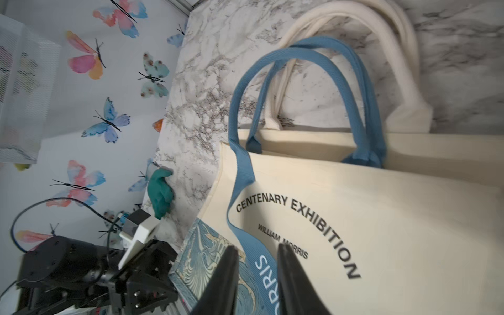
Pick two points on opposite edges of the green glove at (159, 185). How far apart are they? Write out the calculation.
Physical span ~ 14.6 cm
Edge pixels: (159, 168), (161, 217)
Span in the image = sqrt((161 - 159)**2 + (217 - 168)**2) = 49 px
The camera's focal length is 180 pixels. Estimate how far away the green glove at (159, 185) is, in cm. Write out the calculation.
Distance = focal length * physical span / span in the image = 180 * 14.6 / 49 = 53.6 cm
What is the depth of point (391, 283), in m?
0.139
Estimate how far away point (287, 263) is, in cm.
7.7
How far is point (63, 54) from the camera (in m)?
0.495
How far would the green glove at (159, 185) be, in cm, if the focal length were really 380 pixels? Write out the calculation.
Distance = focal length * physical span / span in the image = 380 * 14.6 / 49 = 113.2 cm
